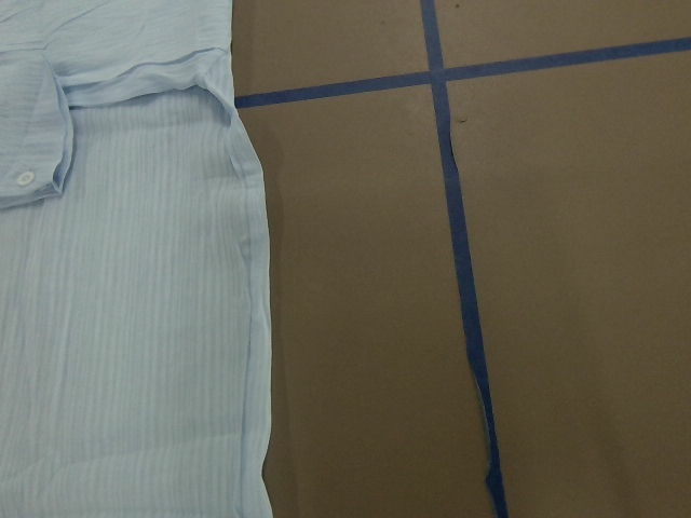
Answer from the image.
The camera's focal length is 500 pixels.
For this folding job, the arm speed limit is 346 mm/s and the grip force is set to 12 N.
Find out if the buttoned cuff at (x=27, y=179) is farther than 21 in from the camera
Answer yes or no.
no
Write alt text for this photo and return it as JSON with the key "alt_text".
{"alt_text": "A light blue garment lying on a brown surface marked with crossing strips of blue tape."}
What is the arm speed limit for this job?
346 mm/s
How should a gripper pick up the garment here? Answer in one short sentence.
Pinch the thin fabric gently and lift it slowly so it doesn't snag or crease.
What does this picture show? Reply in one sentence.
Part of a pale blue garment lies at the left on a brown surface, with strips of dark blue tape crossing to its right.
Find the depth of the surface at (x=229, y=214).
12.7 in, roughly.
